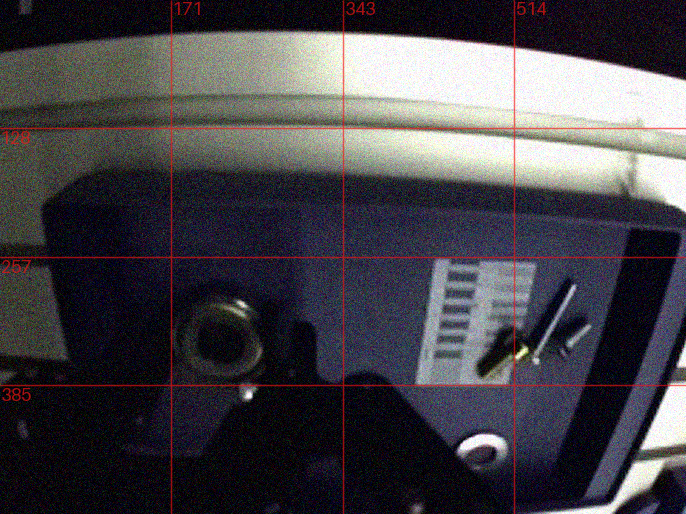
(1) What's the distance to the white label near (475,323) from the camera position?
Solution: 0.18 m
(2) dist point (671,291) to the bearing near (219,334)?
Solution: 0.15 m
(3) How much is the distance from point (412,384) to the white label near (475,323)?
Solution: 0.03 m
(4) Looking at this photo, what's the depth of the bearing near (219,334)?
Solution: 0.18 m
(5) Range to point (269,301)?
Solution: 0.18 m
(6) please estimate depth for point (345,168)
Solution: 0.17 m
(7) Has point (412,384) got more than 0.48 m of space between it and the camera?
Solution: no
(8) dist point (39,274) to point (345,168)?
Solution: 0.12 m
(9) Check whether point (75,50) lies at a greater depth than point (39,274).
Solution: no
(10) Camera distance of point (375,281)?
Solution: 0.18 m
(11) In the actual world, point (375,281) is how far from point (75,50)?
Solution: 0.12 m
